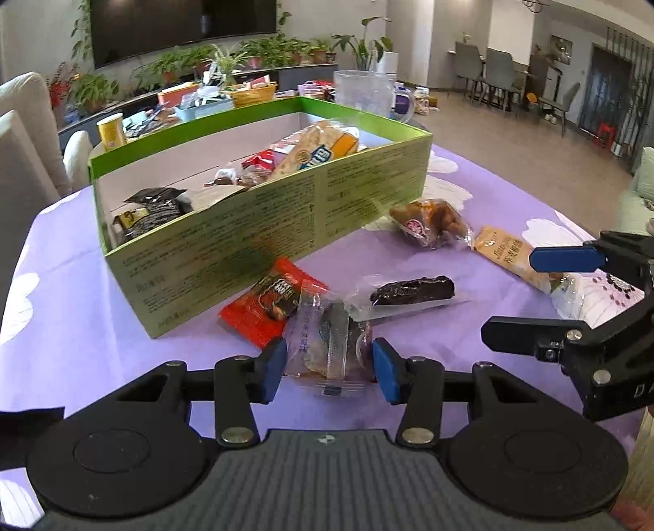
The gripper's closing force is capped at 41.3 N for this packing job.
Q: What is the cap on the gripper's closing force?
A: The closing force is capped at 41.3 N.
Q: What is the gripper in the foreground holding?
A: Nothing; it is empty
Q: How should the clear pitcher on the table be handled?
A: Grip it firmly by its handle and keep it upright so it doesn't tip or crack.
Q: Tell me how far into the scene the spot near (429, 222) sits, measured from the camera.
A: around 0.214 metres
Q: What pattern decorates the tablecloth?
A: It has large white flowers on a purple background.
